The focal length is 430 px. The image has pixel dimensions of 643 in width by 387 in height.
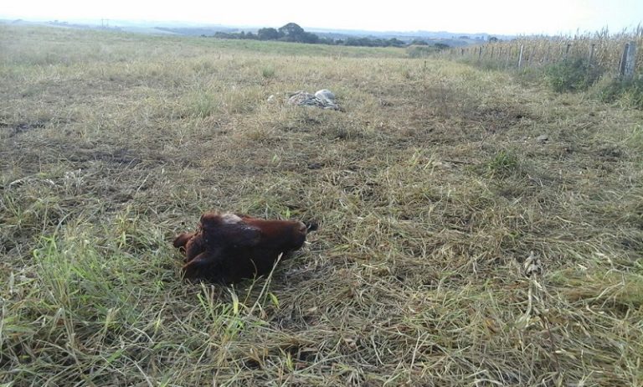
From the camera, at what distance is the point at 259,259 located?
83.3 inches

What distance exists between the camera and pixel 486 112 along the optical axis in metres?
6.02

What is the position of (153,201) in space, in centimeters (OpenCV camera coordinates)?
(-116, 5, 294)

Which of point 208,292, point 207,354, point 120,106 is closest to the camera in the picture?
point 207,354

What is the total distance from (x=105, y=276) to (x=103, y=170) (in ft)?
5.62

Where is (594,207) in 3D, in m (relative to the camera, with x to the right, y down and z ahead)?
(1.90, 0.10, 2.96)

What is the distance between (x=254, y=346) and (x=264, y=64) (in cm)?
1032

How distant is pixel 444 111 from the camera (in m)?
5.73

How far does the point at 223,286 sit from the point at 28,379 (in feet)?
2.67

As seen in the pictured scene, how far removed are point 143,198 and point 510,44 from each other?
1738 centimetres

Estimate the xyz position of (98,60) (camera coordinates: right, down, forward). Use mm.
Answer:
(-5441, -3236, 10422)

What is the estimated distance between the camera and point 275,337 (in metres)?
1.75

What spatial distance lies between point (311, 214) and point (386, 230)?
20.8 inches

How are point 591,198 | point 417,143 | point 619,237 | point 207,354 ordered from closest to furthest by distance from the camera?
point 207,354
point 619,237
point 591,198
point 417,143

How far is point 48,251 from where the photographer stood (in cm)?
203

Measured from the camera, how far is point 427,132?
485 cm

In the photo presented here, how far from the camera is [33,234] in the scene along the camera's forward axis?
2.47 meters

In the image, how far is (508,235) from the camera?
8.38ft

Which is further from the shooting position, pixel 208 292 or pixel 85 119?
pixel 85 119

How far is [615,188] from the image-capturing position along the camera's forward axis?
129 inches

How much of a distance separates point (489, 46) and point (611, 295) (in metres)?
19.3

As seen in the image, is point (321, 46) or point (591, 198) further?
point (321, 46)

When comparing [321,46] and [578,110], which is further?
[321,46]
